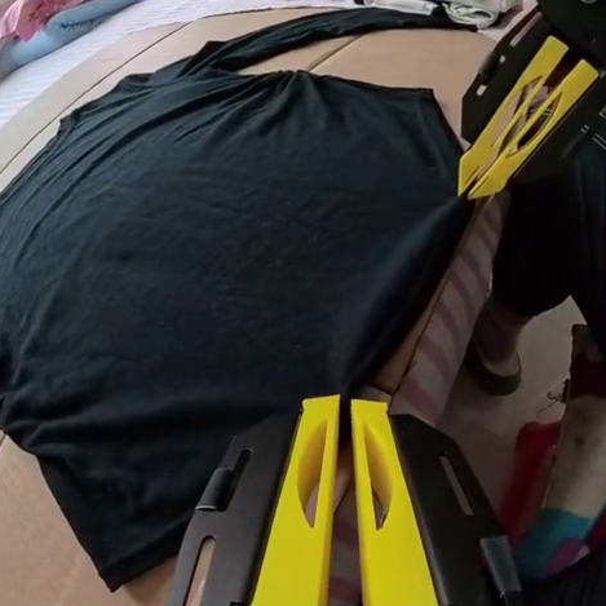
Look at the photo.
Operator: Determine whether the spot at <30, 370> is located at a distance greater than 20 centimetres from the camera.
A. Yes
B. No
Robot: A
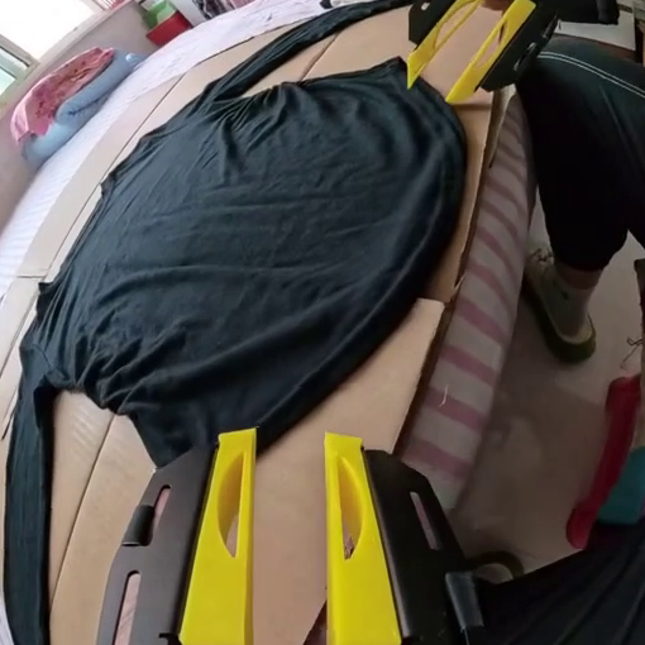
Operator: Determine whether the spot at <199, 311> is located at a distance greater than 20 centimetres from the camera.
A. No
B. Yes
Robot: B
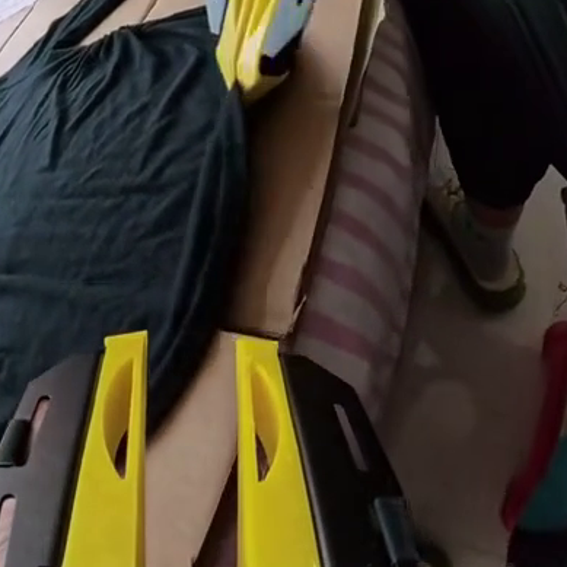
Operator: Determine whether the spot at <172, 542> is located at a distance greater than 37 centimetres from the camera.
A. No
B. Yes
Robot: A
